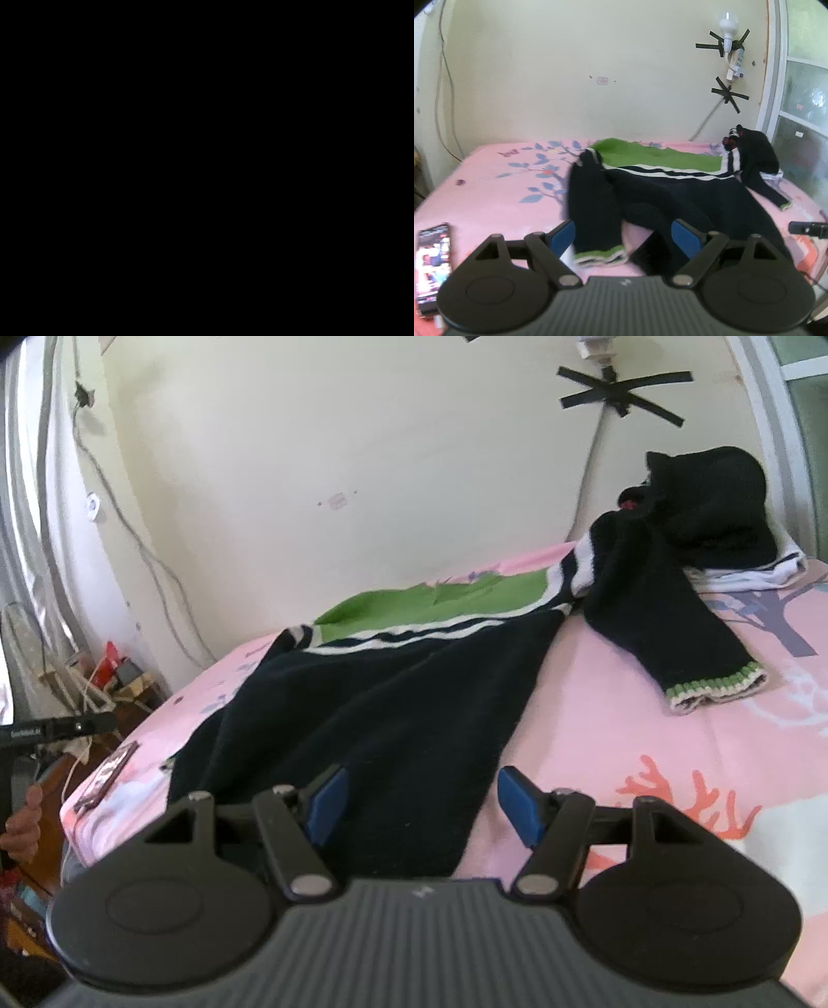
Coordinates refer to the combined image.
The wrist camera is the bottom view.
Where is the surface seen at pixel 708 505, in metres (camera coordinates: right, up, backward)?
(0.236, 0.147, -0.230)

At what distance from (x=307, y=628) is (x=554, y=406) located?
0.50 meters

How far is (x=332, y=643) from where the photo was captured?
473mm

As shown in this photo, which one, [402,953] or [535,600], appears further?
[535,600]

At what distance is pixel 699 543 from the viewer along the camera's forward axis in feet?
0.84

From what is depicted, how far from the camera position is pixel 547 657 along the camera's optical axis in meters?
0.28

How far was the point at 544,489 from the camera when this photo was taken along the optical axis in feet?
1.64

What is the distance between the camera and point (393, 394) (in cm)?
48.3

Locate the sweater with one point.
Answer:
(394, 708)

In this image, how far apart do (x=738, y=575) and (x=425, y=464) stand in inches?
18.49

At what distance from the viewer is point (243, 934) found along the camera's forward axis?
0.04 m

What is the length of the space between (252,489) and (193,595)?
1.123 feet

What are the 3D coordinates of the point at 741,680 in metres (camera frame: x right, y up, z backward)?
(0.174, 0.001, -0.158)

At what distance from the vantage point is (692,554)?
0.27 metres

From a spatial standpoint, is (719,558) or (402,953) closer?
(402,953)

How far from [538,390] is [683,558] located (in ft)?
1.15

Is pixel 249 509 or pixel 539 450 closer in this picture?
pixel 539 450

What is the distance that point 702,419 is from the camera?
13.75 inches
